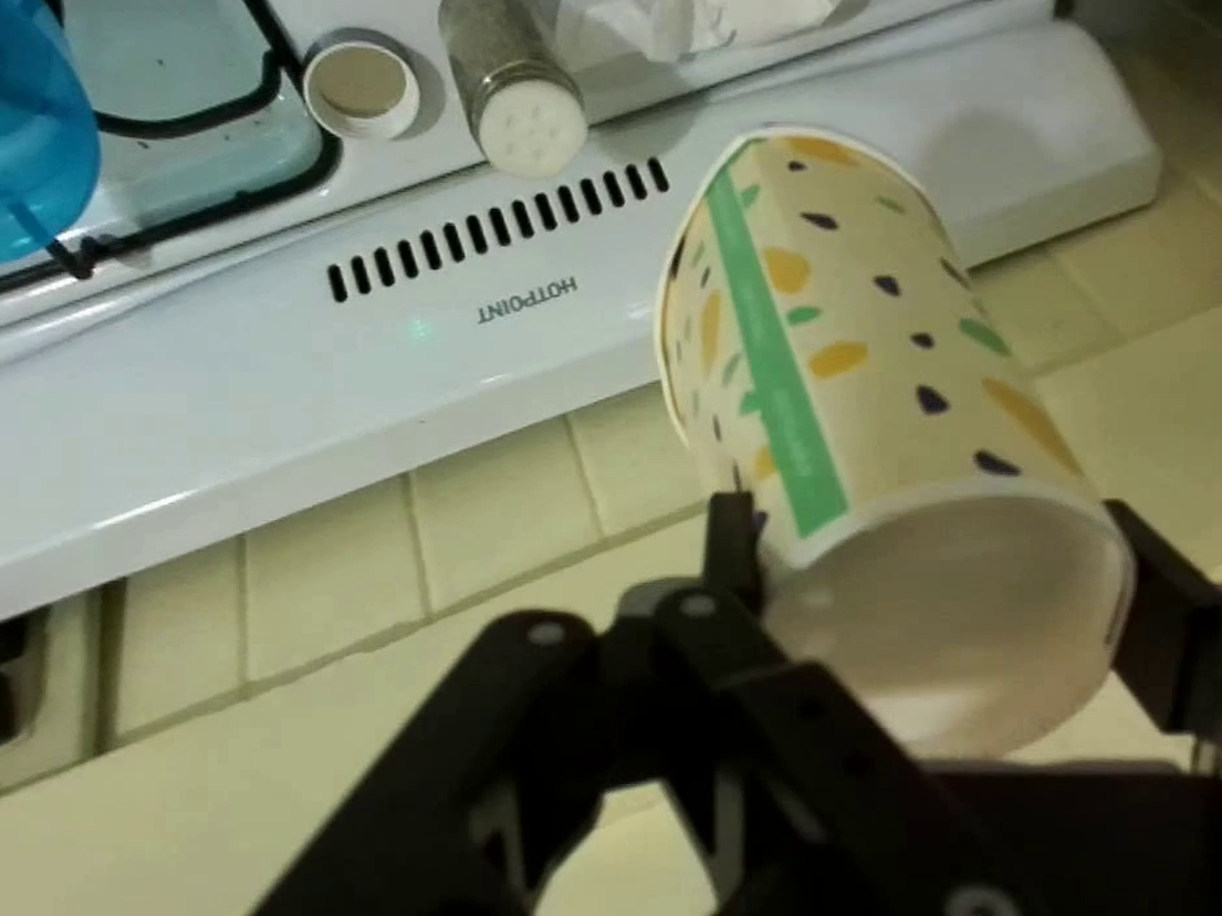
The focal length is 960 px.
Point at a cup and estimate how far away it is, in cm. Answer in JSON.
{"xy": [855, 410], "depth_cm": 14.3}
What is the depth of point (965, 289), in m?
0.18
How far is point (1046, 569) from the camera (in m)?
0.14
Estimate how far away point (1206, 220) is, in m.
0.47
